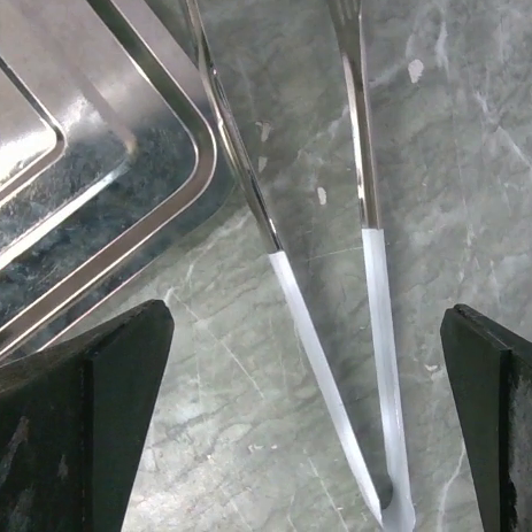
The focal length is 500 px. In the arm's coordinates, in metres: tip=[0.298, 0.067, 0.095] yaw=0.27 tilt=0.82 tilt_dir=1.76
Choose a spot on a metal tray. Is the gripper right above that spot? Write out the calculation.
Metal tray: pixel (27, 170)
Going straight down, the gripper lands at: (297, 283)
Error right in the image ≈ -0.121 m
Error up in the image ≈ 0.052 m
Image right, in the arm's axes = (cos(yaw), sin(yaw)) = (cos(0.27), sin(0.27)) = (0.964, 0.267)
Image up, in the arm's axes = (-sin(yaw), cos(yaw)) = (-0.267, 0.964)
Move = error right × image right + error up × image up = -0.121 × (0.964, 0.267) + 0.052 × (-0.267, 0.964) = (-0.131, 0.018) m
Goal = tip + move = (0.298, 0.067) + (-0.131, 0.018) = (0.167, 0.085) m
Distance to move = √((-0.131)² + 0.018²) = 0.132 m
Lined up (within 0.02 m)? 0.132 ≥ 0.02, so no
